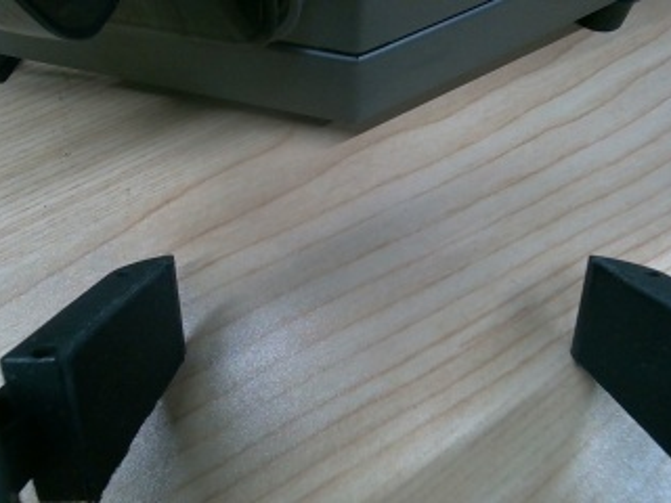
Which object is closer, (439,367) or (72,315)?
(72,315)

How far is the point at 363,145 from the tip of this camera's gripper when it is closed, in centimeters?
3.3

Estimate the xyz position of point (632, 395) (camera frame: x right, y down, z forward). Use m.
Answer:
(0.045, 0.022, 0.069)

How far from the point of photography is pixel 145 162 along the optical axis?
10.9 centimetres

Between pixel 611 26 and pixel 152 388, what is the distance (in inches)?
6.04

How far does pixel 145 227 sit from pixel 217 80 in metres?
0.04

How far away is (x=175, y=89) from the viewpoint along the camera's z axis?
0.362 feet

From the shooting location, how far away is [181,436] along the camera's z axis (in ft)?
0.26

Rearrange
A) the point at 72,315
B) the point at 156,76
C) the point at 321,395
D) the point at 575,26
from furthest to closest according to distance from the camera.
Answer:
the point at 575,26 → the point at 156,76 → the point at 321,395 → the point at 72,315

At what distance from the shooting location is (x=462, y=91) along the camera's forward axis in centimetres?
12.3

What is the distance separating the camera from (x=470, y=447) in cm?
8.0

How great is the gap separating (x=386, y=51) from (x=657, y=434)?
0.260 feet

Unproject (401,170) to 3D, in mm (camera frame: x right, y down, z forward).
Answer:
(16, -19, 109)

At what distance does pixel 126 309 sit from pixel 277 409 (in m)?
0.03

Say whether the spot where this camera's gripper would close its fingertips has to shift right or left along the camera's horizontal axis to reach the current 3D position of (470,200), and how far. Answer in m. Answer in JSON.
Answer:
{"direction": "right", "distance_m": 0.022}

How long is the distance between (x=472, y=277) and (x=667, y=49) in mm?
100

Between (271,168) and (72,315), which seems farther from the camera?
(271,168)

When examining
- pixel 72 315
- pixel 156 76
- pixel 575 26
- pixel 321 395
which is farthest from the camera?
pixel 575 26

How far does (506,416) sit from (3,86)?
0.484ft

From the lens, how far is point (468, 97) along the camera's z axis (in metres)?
0.12

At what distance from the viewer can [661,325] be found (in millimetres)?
63

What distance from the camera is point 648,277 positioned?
6.9cm

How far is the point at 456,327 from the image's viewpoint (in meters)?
0.09

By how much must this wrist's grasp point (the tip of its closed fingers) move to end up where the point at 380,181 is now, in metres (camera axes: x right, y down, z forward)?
(0.002, -0.023, -0.005)

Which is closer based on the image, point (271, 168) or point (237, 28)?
point (237, 28)

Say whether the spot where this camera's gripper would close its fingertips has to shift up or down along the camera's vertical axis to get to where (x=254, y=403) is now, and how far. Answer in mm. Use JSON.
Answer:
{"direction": "down", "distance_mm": 21}

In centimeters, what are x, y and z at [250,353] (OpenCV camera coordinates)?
(-1.6, 2.0, 8.8)
